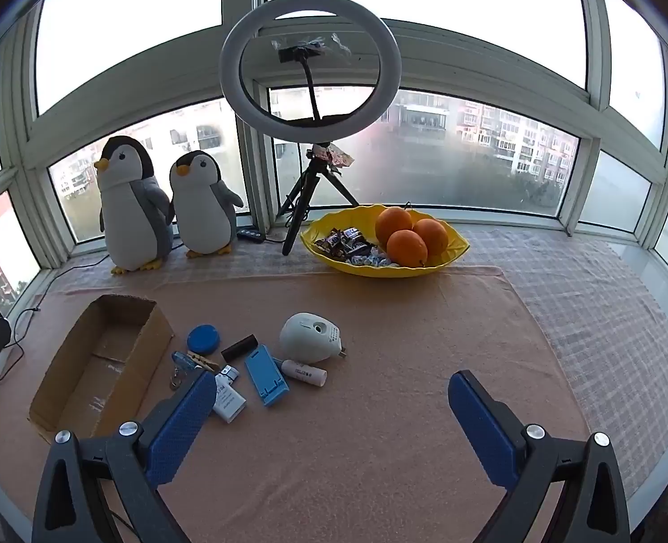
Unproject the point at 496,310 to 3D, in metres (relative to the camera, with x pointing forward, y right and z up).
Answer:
(0.402, 0.272, -0.061)

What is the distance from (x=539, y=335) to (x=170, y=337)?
1.935ft

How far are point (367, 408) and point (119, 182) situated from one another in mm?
588

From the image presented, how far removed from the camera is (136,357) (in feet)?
0.90

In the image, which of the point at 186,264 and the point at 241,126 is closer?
the point at 241,126

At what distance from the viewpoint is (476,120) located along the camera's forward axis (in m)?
0.51

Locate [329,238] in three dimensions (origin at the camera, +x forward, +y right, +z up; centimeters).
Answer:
(50.1, -0.7, 5.9)

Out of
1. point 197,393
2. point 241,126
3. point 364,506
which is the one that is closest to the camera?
point 197,393

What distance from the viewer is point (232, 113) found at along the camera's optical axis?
47.4 cm

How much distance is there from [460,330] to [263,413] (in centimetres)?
29.5

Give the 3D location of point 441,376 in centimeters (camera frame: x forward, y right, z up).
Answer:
(31.7, 13.9, -13.3)

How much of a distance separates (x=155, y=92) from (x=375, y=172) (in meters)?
0.50

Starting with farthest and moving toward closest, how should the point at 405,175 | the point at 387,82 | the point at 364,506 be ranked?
the point at 405,175 > the point at 387,82 > the point at 364,506

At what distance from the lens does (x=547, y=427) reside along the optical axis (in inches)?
9.25

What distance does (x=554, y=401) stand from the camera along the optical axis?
260 millimetres

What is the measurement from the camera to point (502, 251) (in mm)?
544

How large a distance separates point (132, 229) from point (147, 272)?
101 mm

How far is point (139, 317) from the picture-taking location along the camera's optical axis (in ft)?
1.20

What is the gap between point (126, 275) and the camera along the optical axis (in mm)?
493

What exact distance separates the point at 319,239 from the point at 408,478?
1.289ft

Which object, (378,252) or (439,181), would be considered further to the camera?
(439,181)

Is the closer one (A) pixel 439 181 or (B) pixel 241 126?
(B) pixel 241 126

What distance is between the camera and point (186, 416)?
0.249ft
